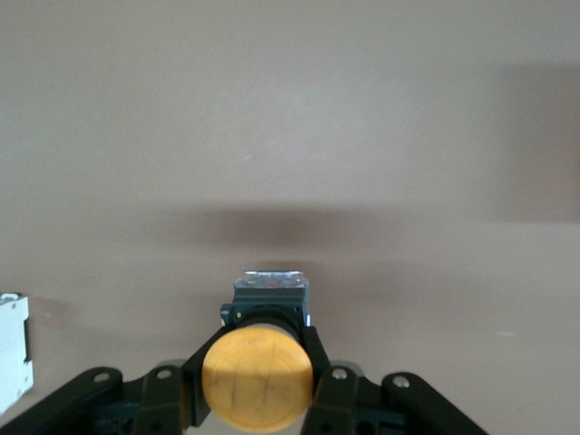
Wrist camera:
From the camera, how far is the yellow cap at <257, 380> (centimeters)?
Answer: Somewhere near 12 centimeters.
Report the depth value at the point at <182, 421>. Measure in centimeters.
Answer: Approximately 9 centimeters.
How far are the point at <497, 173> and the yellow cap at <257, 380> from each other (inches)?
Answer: Around 9 inches, point to point.
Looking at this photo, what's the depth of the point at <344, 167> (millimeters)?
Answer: Roughly 252 millimeters.
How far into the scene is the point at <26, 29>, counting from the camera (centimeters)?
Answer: Around 24 centimeters.
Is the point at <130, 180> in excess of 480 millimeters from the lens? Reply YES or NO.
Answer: NO
